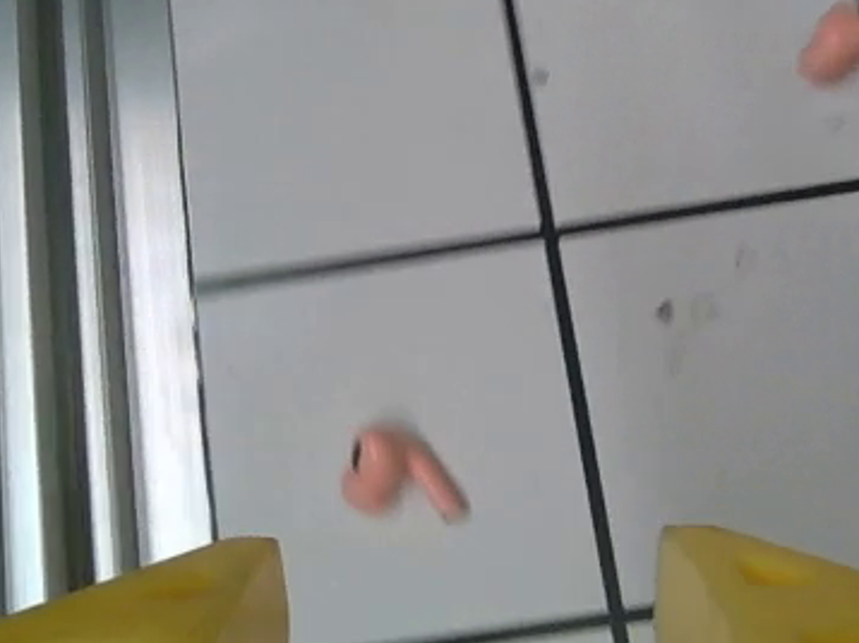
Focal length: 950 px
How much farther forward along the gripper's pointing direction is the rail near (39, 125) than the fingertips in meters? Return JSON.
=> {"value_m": 0.193}
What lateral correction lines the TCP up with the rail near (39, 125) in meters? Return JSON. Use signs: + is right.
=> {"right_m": -0.122}
